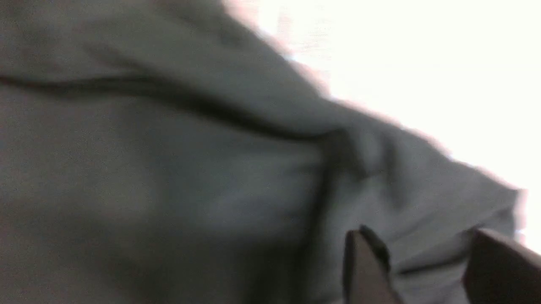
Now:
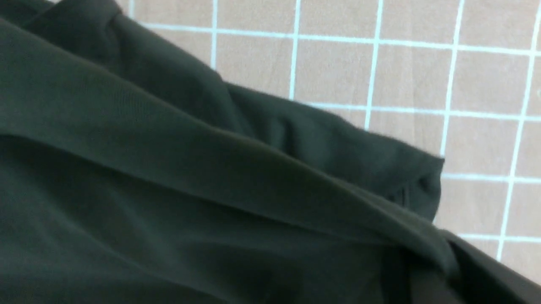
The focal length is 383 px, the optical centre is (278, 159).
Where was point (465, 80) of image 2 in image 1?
out of view
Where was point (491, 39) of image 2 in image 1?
out of view
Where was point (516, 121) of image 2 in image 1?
out of view
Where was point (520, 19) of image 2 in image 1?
out of view
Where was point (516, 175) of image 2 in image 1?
out of view
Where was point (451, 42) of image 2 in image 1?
out of view
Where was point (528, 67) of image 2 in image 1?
out of view
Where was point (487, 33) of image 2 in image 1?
out of view
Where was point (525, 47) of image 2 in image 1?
out of view
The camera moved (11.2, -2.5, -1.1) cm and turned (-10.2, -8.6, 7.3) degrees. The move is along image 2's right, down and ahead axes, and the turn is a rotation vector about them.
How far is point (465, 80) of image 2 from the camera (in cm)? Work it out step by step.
In image 1: out of view, so can't triangulate
Estimated depth ≈ 22.9 cm
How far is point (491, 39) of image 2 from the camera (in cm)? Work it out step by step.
In image 1: out of view, so can't triangulate
Estimated depth ≈ 22.5 cm
